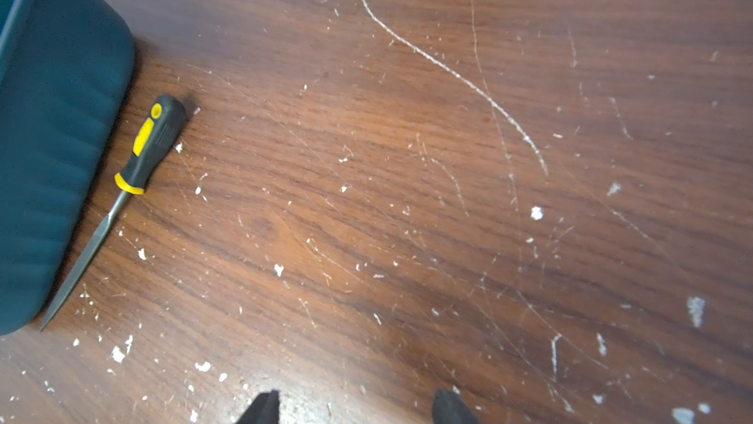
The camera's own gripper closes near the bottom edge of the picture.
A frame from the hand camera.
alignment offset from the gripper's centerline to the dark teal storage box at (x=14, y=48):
left: 17.4cm, then up: 9.8cm
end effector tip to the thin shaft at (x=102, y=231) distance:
21.1cm
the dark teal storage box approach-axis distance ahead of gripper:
11.8cm
